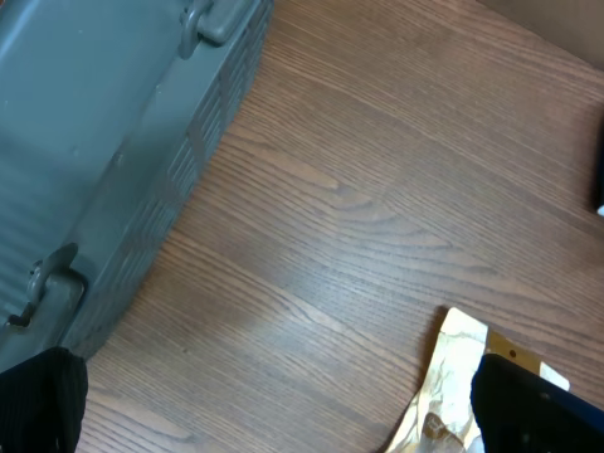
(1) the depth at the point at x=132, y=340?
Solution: Around 38.3 cm.
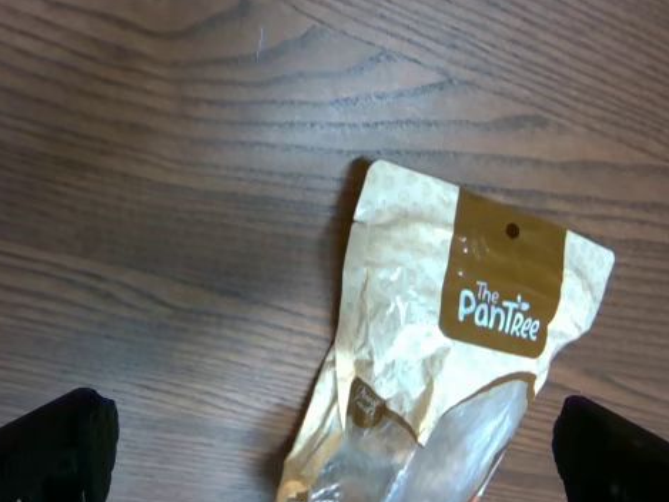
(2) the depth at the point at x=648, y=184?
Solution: Around 24.5 cm.
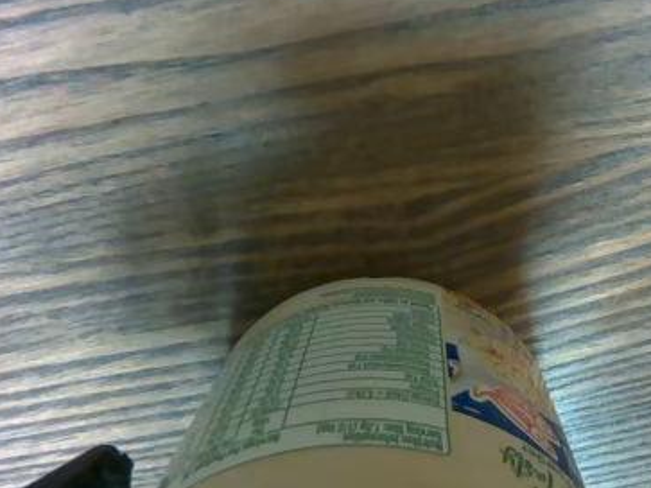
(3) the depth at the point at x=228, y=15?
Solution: Around 9.9 cm.
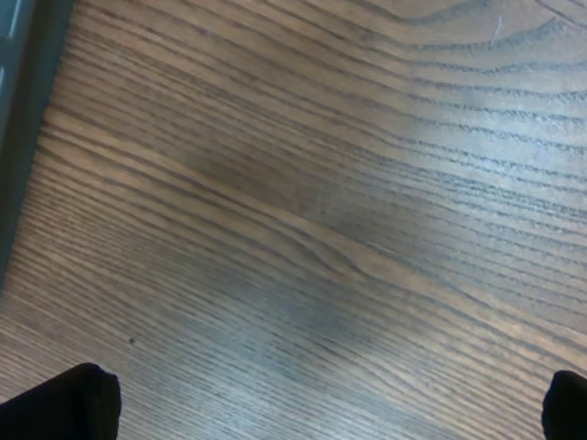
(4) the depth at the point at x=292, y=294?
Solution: Around 22.0 cm.
